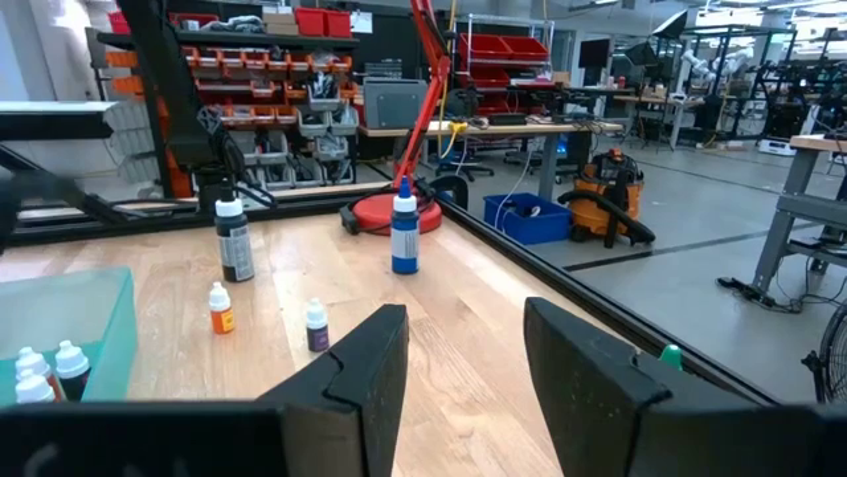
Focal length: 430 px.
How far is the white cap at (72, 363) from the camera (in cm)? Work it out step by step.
Physical size ≈ 2.4 cm
Edges: (72, 345), (72, 378)
Size in the image = 378 − 345 = 33 px
Depth = focal length × physical size / size in the image = 430 × 2.4 / 33 = 31.3 cm
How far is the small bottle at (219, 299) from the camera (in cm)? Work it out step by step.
Physical size ≈ 5.0 cm
Edges: (216, 282), (225, 333)
Size in the image = √((225 − 216)² + (333 − 282)²) = 52 px
Depth = focal length × physical size / size in the image = 430 × 5.0 / 52 = 41.3 cm
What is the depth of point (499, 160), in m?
4.493
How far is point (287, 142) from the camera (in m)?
2.358
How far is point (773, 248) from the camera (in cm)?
236.2
